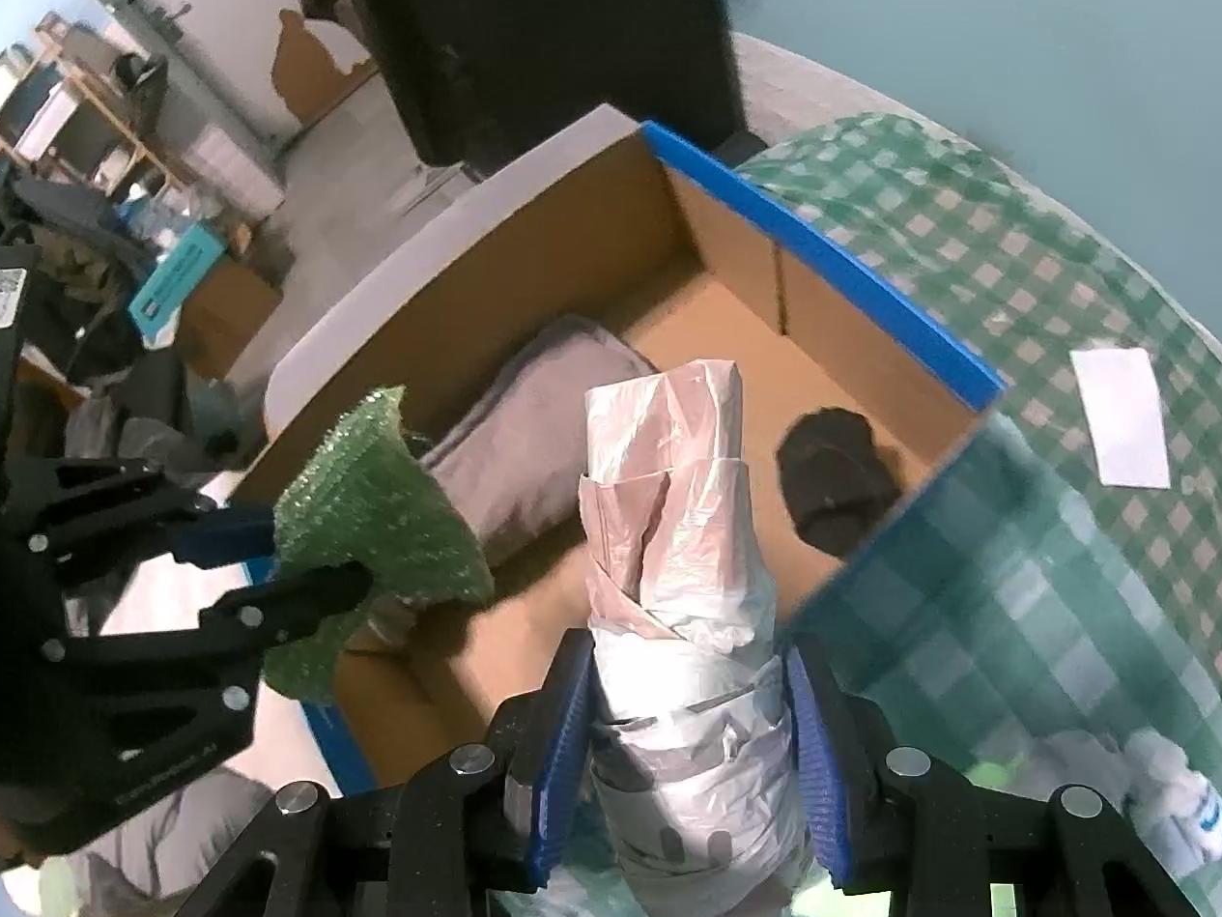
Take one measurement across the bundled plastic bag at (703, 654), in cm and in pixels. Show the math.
Physical span ~ 3.2 cm
Endpoints: (598, 668), (772, 645)
Span in the image = sqrt((772 - 598)**2 + (668 - 645)**2) = 176 px
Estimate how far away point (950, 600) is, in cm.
28.0
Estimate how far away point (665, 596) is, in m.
0.104
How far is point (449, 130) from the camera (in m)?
0.881
